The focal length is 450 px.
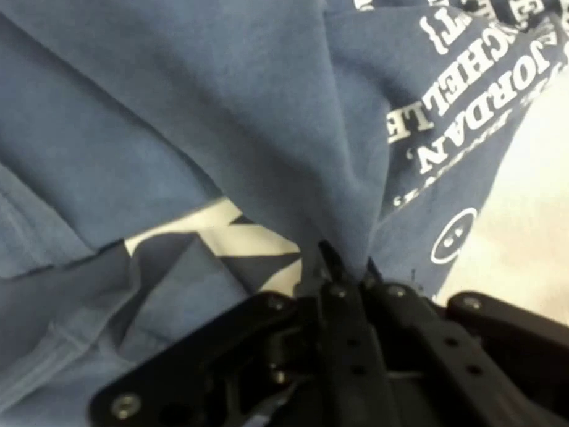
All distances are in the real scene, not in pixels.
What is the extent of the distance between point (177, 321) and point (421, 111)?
141 mm

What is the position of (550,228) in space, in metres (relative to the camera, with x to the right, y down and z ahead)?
(0.137, 0.008, 0.244)

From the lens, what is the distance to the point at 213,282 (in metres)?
0.212

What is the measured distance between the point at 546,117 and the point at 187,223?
180 millimetres

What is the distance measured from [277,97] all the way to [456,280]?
149 millimetres

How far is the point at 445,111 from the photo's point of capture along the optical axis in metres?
0.170

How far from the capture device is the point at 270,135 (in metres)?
0.150

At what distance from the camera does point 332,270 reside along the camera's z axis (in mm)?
144

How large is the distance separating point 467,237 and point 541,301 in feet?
0.200

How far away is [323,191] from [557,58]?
12.3 cm

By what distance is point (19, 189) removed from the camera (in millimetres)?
182

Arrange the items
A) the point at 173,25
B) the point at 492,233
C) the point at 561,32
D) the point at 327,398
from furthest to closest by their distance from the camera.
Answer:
1. the point at 492,233
2. the point at 561,32
3. the point at 173,25
4. the point at 327,398

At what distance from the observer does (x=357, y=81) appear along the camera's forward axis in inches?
6.60

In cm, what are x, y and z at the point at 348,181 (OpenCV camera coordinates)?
(2.1, -1.0, 14.8)

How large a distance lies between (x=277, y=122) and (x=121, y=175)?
8.4 centimetres

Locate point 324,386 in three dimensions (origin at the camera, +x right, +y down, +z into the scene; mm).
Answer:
(8, 33, 88)

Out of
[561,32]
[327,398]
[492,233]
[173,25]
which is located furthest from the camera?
[492,233]

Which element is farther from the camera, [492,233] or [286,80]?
[492,233]

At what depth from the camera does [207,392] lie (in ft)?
0.307

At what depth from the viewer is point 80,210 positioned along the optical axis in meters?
0.194

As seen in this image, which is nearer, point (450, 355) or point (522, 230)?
point (450, 355)

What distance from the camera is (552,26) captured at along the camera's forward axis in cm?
19.6

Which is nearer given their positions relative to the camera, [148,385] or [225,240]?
[148,385]
